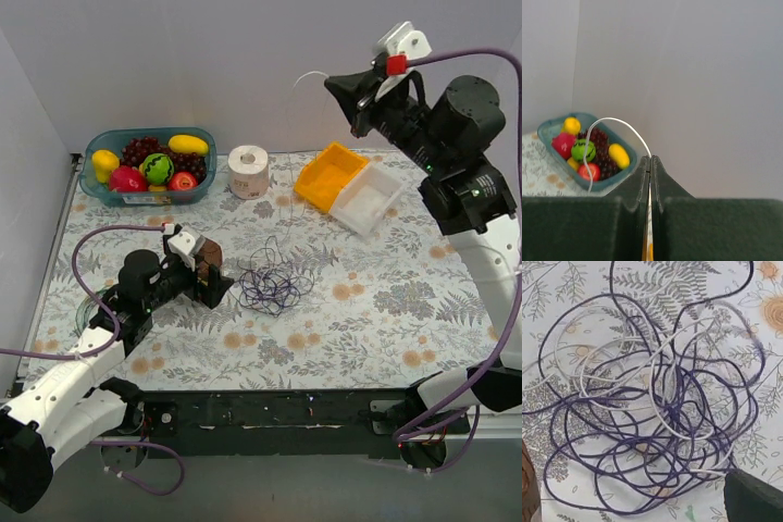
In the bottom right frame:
1. Give the 3D distance separating the surface at x=596, y=408 and the surface at x=578, y=342.
Close to 63 millimeters.
2. Estimate depth: the surface at x=696, y=478.
That's 329 millimeters.
3. does the surface at x=634, y=512 sit further than 700 millimeters away from the lens
Nope
4. Which one is closer up, the surface at x=648, y=485 or the surface at x=578, y=342?
Should be the surface at x=648, y=485.
5. Which is farther away in this picture, the surface at x=603, y=357 or the surface at x=551, y=480?
Probably the surface at x=603, y=357.
6. i need the depth for the surface at x=596, y=408
About 339 millimeters.
7. If you stretched a string from the surface at x=696, y=478 straight to the surface at x=603, y=357, how long would it be?
Somewhere around 126 millimeters.
